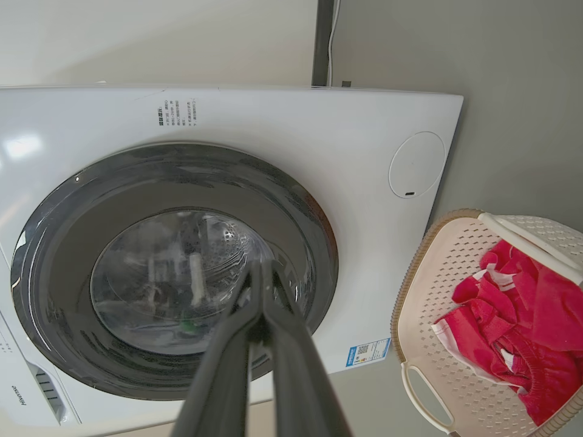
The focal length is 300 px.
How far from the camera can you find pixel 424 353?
47.2cm

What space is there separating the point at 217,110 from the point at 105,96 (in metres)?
0.129

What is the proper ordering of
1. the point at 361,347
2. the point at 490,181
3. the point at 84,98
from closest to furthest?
the point at 84,98, the point at 490,181, the point at 361,347

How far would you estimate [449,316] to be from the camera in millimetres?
480

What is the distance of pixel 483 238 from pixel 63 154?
1.779 ft

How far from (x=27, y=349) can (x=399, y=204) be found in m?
0.635

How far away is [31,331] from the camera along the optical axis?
359mm

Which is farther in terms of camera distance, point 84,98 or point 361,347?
point 361,347

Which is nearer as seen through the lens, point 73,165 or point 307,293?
point 73,165

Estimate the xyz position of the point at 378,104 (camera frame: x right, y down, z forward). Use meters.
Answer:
(0.115, -0.152, 0.430)

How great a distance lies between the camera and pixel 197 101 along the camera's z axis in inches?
14.46

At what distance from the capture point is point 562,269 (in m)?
0.253

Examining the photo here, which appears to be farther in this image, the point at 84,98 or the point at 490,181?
the point at 490,181

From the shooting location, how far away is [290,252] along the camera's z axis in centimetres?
45.8

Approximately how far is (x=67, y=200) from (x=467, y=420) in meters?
0.579

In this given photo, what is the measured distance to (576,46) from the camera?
1.145 feet

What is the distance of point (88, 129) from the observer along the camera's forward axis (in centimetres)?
34.2

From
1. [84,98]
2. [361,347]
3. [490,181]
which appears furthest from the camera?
[361,347]

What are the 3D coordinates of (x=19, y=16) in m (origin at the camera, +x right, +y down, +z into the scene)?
(-0.500, -0.377, 0.510)

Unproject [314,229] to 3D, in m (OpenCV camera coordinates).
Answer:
(0.033, 0.017, 0.449)

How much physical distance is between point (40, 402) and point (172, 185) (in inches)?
18.58

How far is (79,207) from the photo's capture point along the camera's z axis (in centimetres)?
33.5

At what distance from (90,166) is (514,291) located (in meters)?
0.544
